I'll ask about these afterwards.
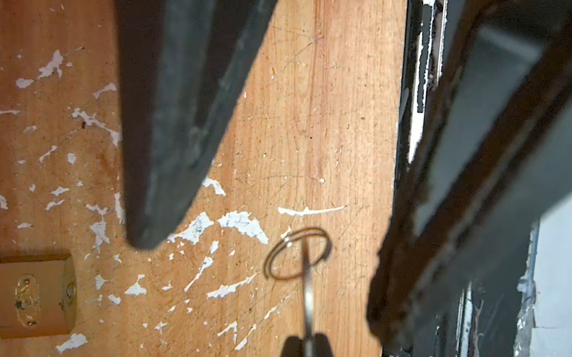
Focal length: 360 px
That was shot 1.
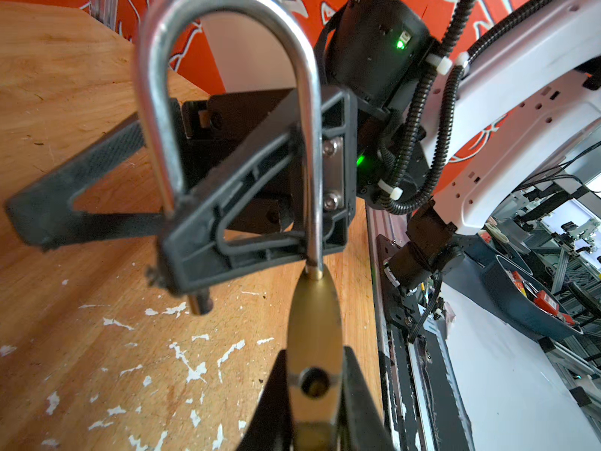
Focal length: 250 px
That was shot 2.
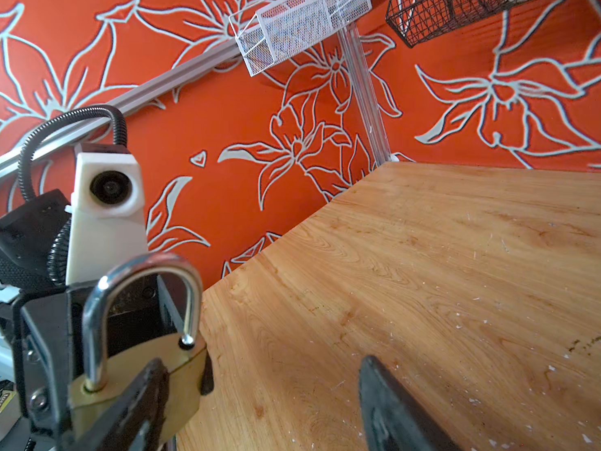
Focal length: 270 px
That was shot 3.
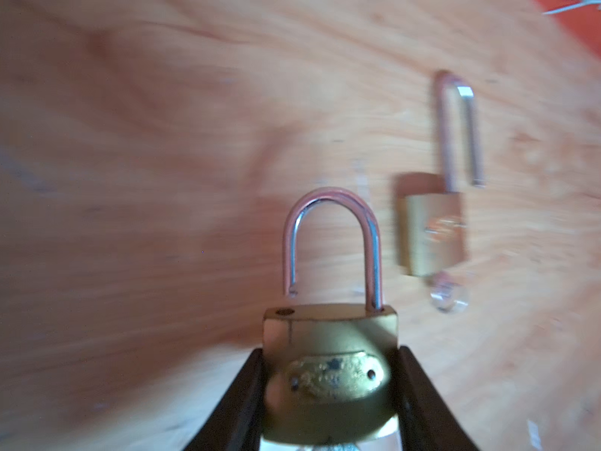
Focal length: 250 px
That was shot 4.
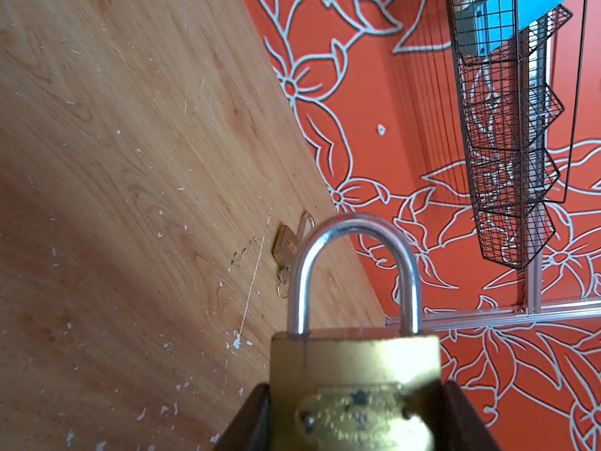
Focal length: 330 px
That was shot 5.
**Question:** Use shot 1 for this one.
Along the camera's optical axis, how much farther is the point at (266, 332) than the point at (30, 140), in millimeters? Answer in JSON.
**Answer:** {"value_mm": 46}

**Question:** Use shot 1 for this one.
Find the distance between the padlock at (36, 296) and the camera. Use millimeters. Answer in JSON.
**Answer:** {"value_mm": 239}

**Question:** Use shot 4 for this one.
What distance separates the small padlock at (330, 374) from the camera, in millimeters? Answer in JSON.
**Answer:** {"value_mm": 77}

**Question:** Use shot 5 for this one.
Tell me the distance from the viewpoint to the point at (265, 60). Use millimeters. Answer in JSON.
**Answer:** {"value_mm": 506}

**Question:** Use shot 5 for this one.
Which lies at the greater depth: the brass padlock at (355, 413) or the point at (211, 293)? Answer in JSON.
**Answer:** {"value": "point at (211, 293)"}

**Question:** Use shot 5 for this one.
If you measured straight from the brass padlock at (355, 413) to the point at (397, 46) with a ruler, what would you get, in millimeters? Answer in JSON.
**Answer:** {"value_mm": 526}

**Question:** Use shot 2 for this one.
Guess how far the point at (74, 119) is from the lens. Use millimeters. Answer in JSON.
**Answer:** {"value_mm": 328}

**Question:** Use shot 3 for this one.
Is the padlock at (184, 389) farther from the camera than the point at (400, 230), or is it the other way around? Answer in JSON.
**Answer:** {"value": "point at (400, 230)"}

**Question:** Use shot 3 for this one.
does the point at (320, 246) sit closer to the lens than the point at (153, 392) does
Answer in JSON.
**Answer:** {"value": false}

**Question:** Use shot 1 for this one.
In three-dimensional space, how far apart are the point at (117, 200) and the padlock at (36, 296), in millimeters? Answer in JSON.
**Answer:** {"value_mm": 70}

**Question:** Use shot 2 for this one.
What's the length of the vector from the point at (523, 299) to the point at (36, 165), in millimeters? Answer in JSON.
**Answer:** {"value_mm": 867}

